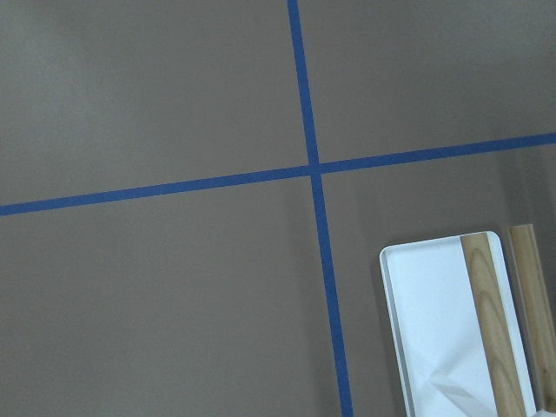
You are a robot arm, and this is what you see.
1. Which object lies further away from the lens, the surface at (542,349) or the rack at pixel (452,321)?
the rack at pixel (452,321)
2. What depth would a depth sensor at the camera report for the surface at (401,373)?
approx. 355 mm
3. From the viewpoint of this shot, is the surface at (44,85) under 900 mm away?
yes
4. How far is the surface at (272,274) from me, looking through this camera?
approx. 375 mm
